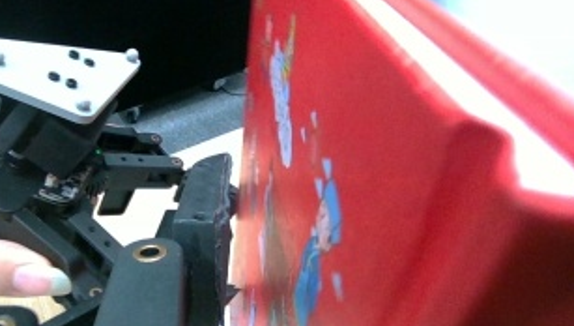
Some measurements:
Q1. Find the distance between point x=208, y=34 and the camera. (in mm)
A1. 1479 millimeters

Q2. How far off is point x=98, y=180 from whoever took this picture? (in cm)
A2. 20.7 centimeters

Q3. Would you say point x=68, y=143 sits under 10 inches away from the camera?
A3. Yes

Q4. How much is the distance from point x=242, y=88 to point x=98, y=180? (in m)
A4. 1.640 meters

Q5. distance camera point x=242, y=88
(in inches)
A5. 71.2 inches

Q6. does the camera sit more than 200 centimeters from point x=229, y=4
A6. No

